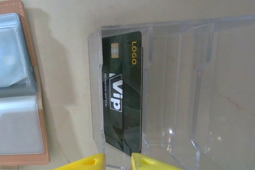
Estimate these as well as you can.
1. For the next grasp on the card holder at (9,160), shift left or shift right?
left
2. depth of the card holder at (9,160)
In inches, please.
7.2 in
